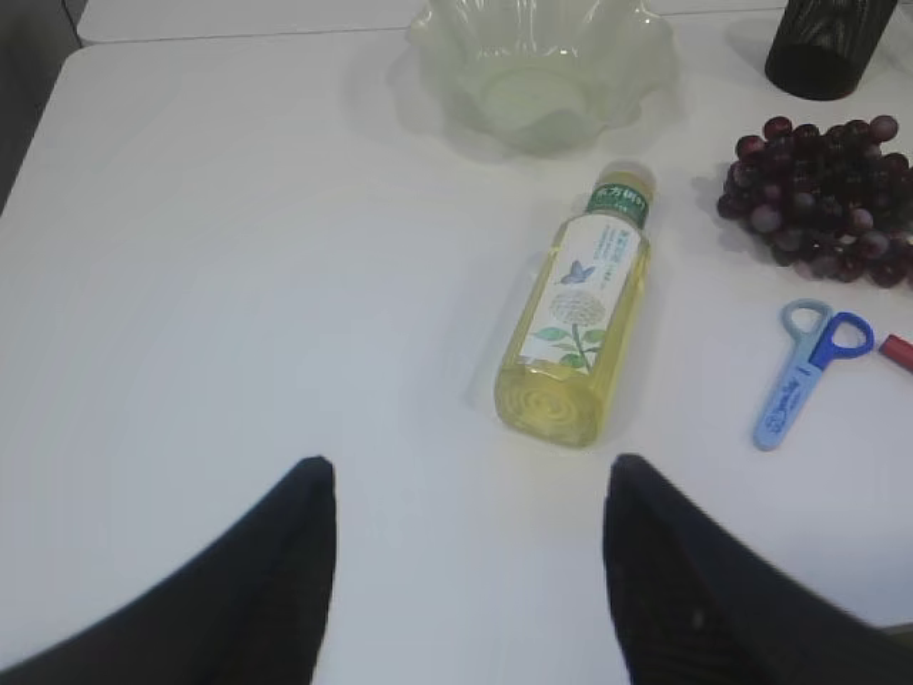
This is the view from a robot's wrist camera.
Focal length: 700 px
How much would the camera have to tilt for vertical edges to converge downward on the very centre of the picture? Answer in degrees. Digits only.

37

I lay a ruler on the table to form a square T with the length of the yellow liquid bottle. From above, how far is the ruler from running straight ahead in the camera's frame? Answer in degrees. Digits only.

69

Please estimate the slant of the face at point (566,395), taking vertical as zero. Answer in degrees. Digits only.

7

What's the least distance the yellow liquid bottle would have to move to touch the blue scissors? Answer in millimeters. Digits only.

83

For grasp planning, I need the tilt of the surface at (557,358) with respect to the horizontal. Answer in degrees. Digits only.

6

